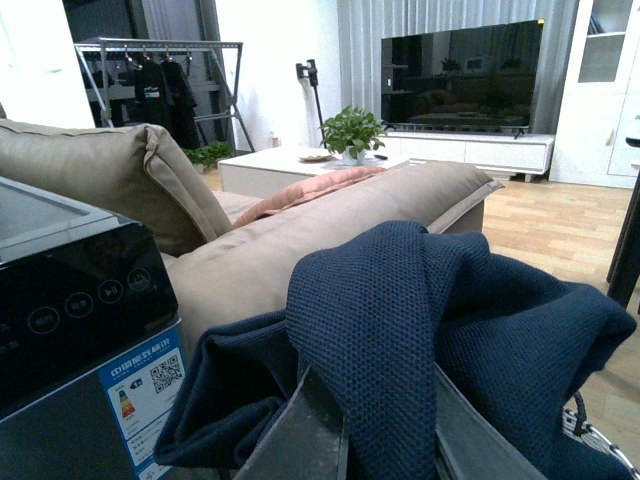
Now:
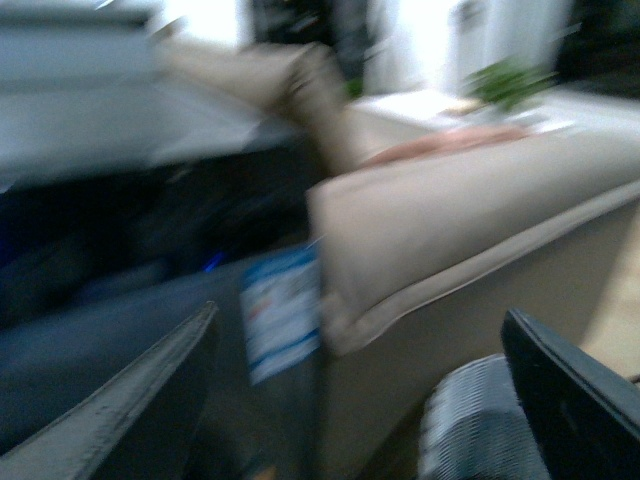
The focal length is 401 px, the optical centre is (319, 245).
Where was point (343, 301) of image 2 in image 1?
hidden
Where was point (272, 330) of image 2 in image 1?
[153, 423]
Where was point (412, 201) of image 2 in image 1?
[280, 252]
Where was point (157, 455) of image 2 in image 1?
on the gripper
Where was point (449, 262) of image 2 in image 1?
hidden
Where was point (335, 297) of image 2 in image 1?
hidden
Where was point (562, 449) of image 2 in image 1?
on the gripper
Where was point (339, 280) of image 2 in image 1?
hidden
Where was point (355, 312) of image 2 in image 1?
hidden
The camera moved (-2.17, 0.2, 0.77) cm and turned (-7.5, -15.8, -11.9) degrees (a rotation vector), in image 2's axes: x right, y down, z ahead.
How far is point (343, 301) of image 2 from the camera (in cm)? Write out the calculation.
In image 1: hidden, so can't triangulate
Estimated depth ≈ 46.3 cm
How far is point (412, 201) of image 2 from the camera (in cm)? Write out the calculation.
In image 1: (280, 252)
Lens distortion: small
Corrected for the turn = (280, 252) rotated by (7.5, 15.8, 11.9) degrees = (396, 202)
Disparity in x = 396 - 412 = -16 px
Pixels from centre = 396 - 319 = 77 px
Depth = (focal length × move right - pixels from centre × move ahead) / disparity = (401 × (-2.17) - 77 × 0.77) / (-16) = (-870.17 - 59.29) / (-16) = -929.46 / (-16) = 58.1 cm
